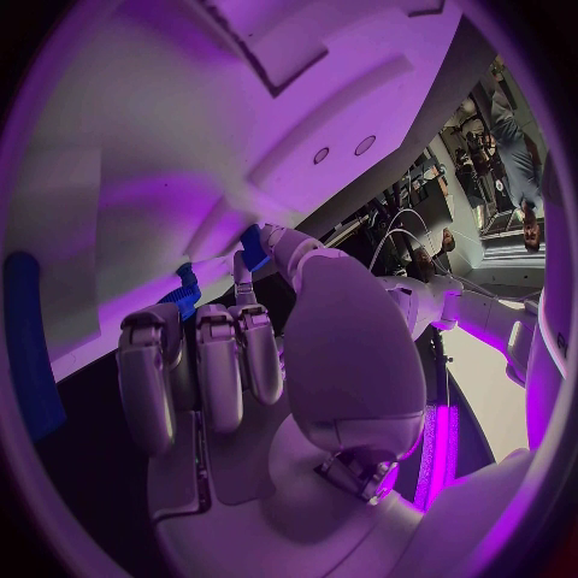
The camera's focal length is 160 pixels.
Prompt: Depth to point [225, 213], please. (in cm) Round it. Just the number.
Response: 9

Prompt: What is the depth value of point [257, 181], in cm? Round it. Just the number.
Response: 9

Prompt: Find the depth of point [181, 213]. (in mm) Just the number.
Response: 72

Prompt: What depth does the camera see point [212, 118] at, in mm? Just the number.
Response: 43

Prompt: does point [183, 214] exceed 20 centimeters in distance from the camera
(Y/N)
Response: N.

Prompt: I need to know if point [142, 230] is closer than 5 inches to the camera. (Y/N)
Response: Y.

